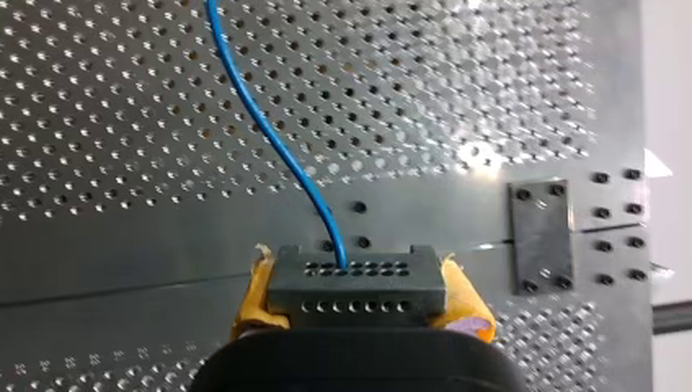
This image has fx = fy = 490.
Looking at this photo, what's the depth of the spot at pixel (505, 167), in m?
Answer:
Roughly 0.420 m.
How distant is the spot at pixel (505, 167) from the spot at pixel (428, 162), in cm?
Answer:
Roughly 6.7 cm.
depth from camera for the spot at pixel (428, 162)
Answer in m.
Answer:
Roughly 0.414 m.
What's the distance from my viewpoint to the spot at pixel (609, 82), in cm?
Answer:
Roughly 41.8 cm.
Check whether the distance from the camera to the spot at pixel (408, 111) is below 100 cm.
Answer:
Yes.
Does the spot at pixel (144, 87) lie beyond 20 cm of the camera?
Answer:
Yes.
